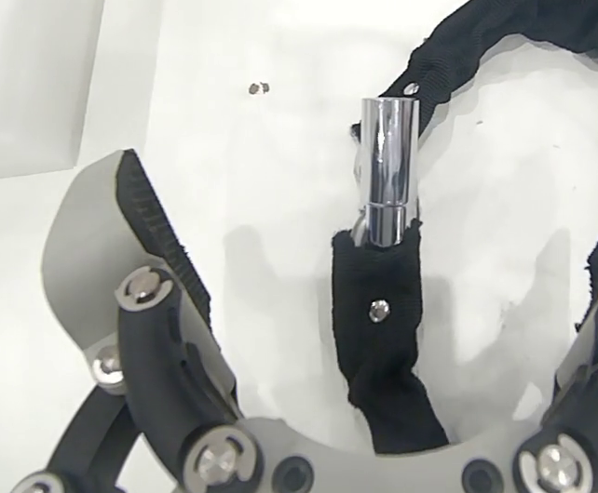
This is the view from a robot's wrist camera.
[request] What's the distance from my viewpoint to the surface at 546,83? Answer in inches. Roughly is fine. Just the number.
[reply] 6
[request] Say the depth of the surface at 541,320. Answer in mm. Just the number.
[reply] 148
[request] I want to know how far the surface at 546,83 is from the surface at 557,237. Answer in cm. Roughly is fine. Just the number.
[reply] 6
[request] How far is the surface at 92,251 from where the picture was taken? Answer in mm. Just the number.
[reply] 96
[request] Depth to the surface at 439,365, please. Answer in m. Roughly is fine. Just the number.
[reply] 0.16
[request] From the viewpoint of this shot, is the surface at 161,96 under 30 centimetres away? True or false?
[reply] True.
